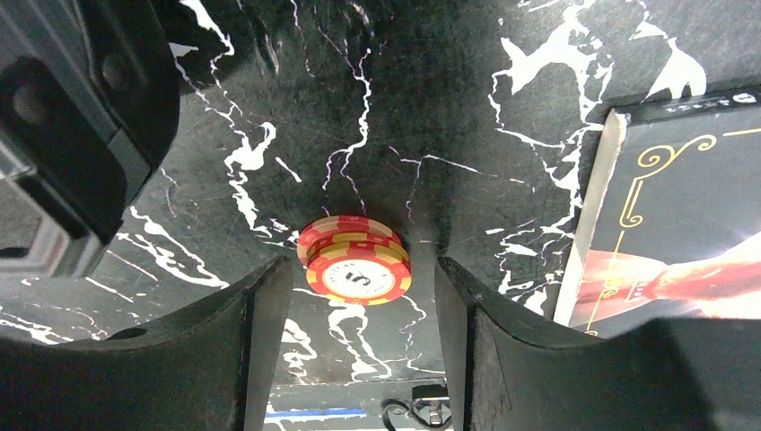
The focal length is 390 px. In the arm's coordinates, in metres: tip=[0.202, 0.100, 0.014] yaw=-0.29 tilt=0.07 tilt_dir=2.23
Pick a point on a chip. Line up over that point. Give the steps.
Chip: at (357, 273)
Spot straight below the gripper: (360, 265)
Error right in the image ≈ 0.000 m
Error up in the image ≈ 0.003 m
Image right, in the arm's axes = (cos(yaw), sin(yaw)) = (cos(-0.29), sin(-0.29)) = (0.958, -0.286)
Image up, in the arm's axes = (-sin(yaw), cos(yaw)) = (0.286, 0.958)
Move = error right × image right + error up × image up = 0.000 × (0.958, -0.286) + 0.003 × (0.286, 0.958) = (0.001, 0.003) m
Target = tip + move = (0.202, 0.100) + (0.001, 0.003) = (0.203, 0.103) m
Length of the move = √(0.001² + 0.003²) = 0.003 m
Lined up to begin with (within 0.02 m)? 0.003 < 0.02, so yes
